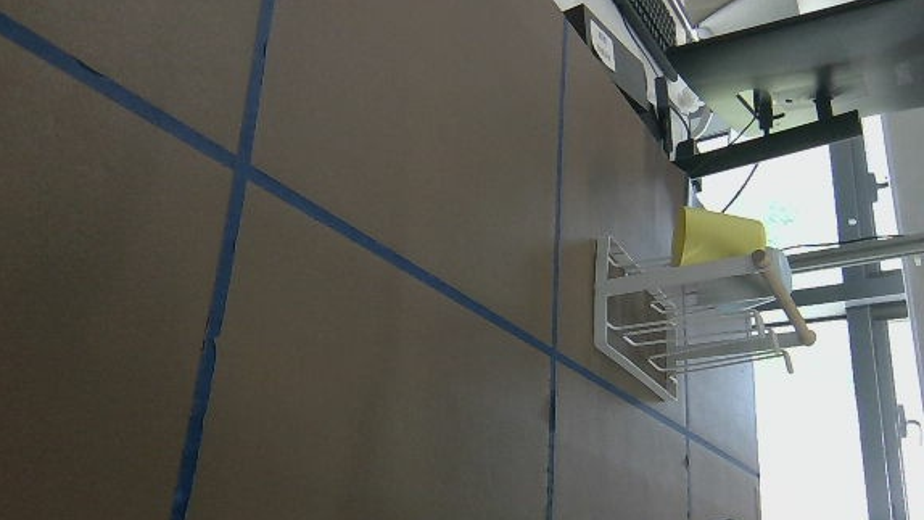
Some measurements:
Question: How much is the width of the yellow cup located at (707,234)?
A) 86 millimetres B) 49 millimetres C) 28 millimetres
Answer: B

